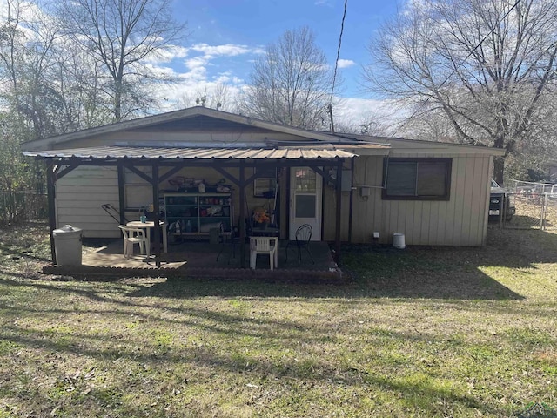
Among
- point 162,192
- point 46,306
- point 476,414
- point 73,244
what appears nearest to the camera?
point 476,414

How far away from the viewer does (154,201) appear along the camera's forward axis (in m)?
5.77

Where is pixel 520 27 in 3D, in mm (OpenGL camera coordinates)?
(10759, 8084, -15617)

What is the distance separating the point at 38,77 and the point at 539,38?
2078cm

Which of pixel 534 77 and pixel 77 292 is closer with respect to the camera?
pixel 77 292

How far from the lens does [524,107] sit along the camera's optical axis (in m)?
15.0

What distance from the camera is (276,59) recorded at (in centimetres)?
2694

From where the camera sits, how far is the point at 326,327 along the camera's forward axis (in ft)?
12.4

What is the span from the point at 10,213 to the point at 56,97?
19.7ft

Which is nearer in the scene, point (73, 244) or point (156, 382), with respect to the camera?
point (156, 382)

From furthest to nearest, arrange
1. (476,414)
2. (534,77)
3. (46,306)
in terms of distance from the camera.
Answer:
(534,77), (46,306), (476,414)

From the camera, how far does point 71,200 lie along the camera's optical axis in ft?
28.0

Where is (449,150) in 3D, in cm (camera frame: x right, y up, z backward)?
(386, 132, -791)

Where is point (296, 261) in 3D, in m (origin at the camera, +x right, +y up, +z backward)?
(0.33, -0.97, -6.48)

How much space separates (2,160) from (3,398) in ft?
34.4

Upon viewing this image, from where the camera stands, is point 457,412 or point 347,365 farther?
point 347,365

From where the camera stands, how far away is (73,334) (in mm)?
3541

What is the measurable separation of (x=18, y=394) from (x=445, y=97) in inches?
734

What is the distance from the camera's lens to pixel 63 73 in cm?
1549

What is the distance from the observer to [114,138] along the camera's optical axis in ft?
26.6

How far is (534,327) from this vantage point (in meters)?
3.79

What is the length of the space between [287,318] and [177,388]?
65.6 inches

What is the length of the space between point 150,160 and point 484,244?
764 cm
